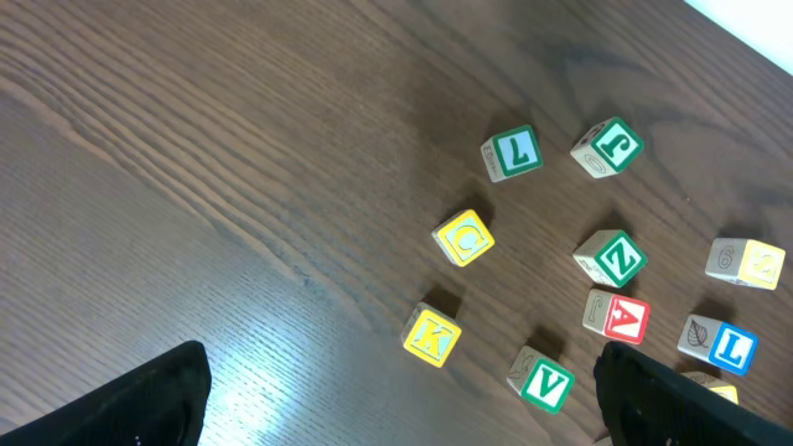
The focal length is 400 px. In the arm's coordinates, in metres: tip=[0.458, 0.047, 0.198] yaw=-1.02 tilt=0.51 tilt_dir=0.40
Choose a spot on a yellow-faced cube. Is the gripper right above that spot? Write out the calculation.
Yellow-faced cube: at (464, 237)
Where the gripper would land: (374, 283)
Error right in the image ≈ 0.060 m
Error up in the image ≈ 0.034 m
Image right, in the arm's axes = (cos(yaw), sin(yaw)) = (cos(-1.02), sin(-1.02)) = (0.523, -0.852)
Image up, in the arm's axes = (-sin(yaw), cos(yaw)) = (0.852, 0.523)
Move = error right × image right + error up × image up = 0.060 × (0.523, -0.852) + 0.034 × (0.852, 0.523) = (0.060, -0.033) m
Goal = tip + move = (0.458, 0.047) + (0.060, -0.033) = (0.518, 0.014) m
Length of the move = √(0.060² + (-0.033)²) = 0.068 m
Lined up (within 0.02 m)? 0.068 ≥ 0.02, so no
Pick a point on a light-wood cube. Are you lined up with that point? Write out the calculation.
Light-wood cube: at (610, 255)
Where the gripper would land: (374, 283)
Error right in the image ≈ 0.164 m
Error up in the image ≈ 0.021 m
Image right, in the arm's axes = (cos(yaw), sin(yaw)) = (cos(-1.02), sin(-1.02)) = (0.523, -0.852)
Image up, in the arm's axes = (-sin(yaw), cos(yaw)) = (0.852, 0.523)
Move = error right × image right + error up × image up = 0.164 × (0.523, -0.852) + 0.021 × (0.852, 0.523) = (0.104, -0.129) m
Goal = tip + move = (0.458, 0.047) + (0.104, -0.129) = (0.562, -0.082) m
Length of the move = √(0.104² + (-0.129)²) = 0.166 m
Lined up (within 0.02 m)? 0.166 ≥ 0.02, so no
